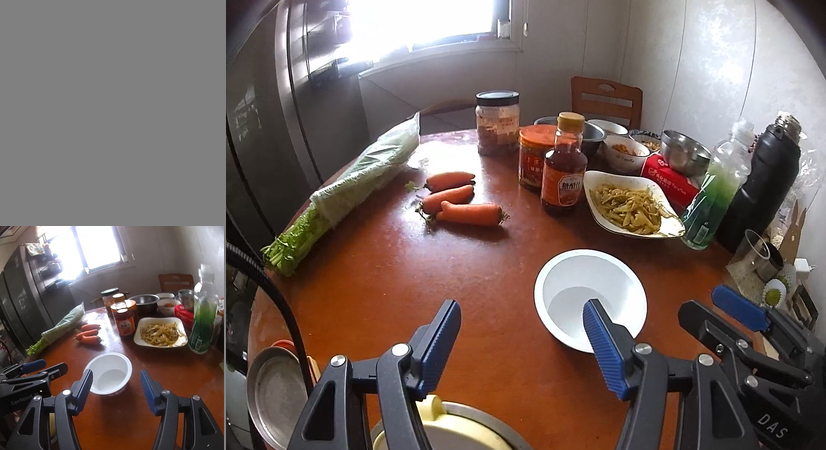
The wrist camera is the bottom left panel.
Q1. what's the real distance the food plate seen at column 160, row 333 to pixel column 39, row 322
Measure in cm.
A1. 113.0 cm

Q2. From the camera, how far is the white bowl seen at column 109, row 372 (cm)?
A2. 26.9 cm

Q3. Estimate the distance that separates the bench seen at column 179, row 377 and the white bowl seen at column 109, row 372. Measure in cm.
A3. 18.1 cm

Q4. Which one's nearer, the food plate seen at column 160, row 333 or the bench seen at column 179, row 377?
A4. the bench

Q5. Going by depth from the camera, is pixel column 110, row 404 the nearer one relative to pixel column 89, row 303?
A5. yes

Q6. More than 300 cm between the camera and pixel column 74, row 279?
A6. no

